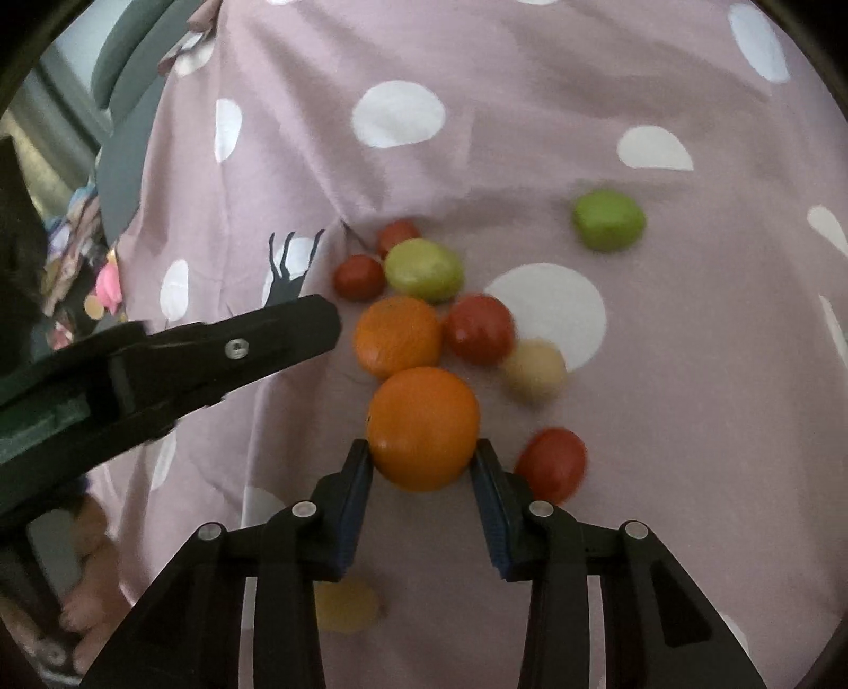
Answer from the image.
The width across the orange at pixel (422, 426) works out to 3.8 centimeters.
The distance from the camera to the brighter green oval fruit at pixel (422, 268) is 15.8 centimeters.
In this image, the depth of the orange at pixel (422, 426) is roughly 10.2 centimeters.
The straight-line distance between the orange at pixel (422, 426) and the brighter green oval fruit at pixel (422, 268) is 8.7 centimeters.
